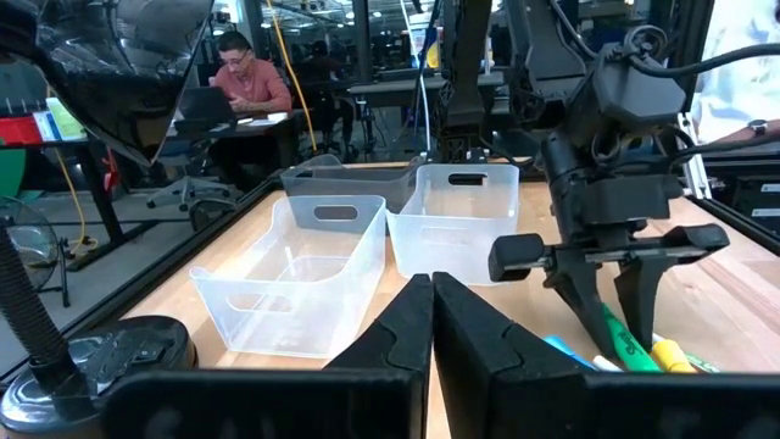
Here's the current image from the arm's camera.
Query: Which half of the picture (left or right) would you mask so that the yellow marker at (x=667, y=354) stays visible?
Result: left
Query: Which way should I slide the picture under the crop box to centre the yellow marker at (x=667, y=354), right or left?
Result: left
